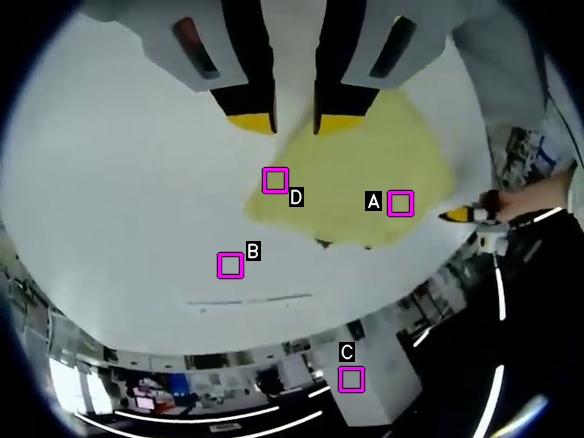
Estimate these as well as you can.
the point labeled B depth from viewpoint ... 0.26 m.
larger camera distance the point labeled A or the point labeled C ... The point labeled C.
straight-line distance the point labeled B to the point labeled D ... 0.15 m.
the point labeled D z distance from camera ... 0.18 m.
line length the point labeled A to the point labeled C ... 3.12 m.
